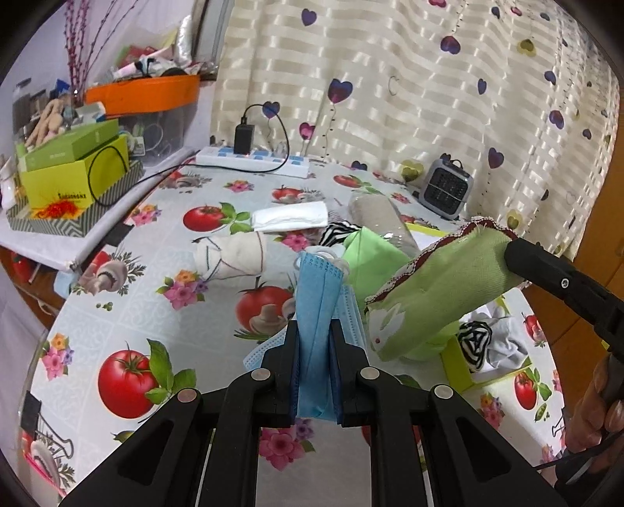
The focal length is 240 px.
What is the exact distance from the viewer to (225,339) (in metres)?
0.209

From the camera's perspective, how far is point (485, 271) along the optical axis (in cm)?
10.4

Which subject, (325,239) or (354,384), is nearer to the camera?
(354,384)

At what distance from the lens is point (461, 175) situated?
46.7 cm

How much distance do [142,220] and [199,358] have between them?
0.247m

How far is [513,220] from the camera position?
0.609 metres

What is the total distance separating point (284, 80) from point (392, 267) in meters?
0.509

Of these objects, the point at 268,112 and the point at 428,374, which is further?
the point at 268,112

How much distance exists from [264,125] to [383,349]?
0.587 m

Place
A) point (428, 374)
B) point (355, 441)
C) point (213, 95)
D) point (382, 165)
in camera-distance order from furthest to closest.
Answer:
point (382, 165) → point (213, 95) → point (428, 374) → point (355, 441)

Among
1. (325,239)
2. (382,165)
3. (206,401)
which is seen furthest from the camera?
(382,165)

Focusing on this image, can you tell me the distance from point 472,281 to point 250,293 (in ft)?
0.698

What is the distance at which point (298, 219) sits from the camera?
306 millimetres

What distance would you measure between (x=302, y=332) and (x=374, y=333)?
0.071 meters

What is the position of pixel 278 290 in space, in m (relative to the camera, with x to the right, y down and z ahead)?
(-0.037, 0.028, 0.267)

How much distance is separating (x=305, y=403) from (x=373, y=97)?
61.5cm

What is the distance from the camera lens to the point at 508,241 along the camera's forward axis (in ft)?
0.318

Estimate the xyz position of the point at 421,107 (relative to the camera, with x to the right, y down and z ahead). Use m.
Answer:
(0.291, -0.418, 0.487)

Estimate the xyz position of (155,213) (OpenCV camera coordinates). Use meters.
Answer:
(-0.246, -0.081, 0.316)

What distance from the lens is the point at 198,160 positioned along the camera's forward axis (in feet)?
1.498

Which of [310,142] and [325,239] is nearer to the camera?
[325,239]

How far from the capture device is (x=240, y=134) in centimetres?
44.9

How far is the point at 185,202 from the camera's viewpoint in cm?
34.9
